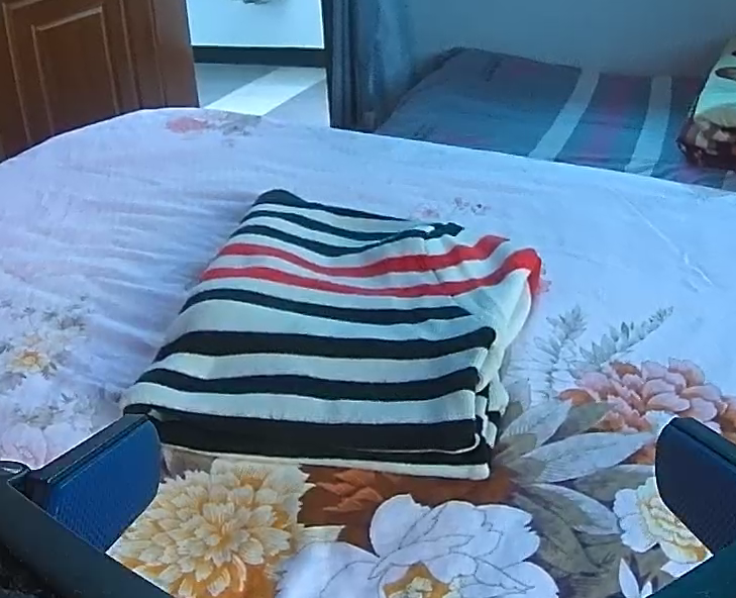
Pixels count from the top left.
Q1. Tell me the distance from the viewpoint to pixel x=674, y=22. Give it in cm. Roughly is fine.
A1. 185 centimetres

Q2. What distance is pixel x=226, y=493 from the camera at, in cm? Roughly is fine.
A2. 41 centimetres

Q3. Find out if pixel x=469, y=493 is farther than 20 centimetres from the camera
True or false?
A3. true

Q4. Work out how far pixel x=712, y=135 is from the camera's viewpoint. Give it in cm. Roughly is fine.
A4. 137 centimetres

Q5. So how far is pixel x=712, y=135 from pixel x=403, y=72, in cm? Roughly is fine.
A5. 102 centimetres

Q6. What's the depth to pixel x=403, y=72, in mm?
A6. 2131 millimetres

